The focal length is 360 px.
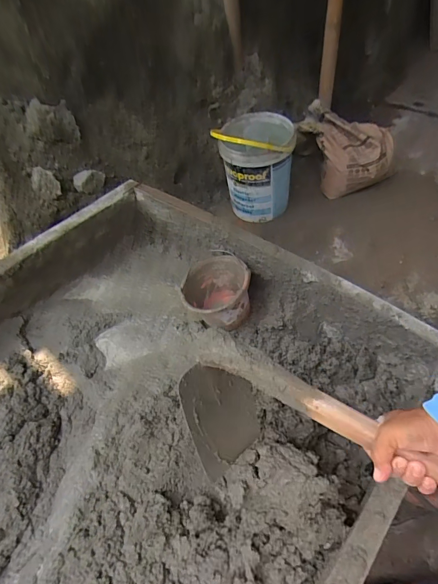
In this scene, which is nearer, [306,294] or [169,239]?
[306,294]

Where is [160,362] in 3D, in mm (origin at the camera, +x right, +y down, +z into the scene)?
(-190, 228, 1166)

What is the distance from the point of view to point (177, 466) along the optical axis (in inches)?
34.31

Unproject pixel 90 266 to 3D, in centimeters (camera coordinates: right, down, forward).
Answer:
(-51.5, -10.3, 143.9)

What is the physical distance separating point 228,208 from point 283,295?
2.471 ft

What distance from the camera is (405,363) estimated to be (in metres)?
0.974

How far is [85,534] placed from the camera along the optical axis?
32.40 inches

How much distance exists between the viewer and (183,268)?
1435 mm

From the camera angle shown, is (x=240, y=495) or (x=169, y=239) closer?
(x=240, y=495)

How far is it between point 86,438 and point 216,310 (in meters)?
0.507

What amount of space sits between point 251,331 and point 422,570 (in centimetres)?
72.2

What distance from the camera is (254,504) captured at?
2.159 feet

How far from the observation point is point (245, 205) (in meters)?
1.575

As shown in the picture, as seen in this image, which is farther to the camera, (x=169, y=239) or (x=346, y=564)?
(x=169, y=239)

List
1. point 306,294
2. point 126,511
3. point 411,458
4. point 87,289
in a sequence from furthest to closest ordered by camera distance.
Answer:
1. point 87,289
2. point 306,294
3. point 126,511
4. point 411,458

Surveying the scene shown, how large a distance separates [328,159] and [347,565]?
148.1 cm

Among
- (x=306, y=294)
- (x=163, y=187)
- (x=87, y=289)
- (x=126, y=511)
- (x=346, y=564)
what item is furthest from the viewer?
(x=163, y=187)

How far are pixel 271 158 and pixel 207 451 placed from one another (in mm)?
1083

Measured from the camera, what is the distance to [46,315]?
4.374ft

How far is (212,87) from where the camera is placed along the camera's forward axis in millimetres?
1678

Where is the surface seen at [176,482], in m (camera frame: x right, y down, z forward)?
(-0.100, 0.447, 0.847)

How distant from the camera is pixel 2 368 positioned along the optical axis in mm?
1098

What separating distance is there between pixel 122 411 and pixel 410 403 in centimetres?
78.5
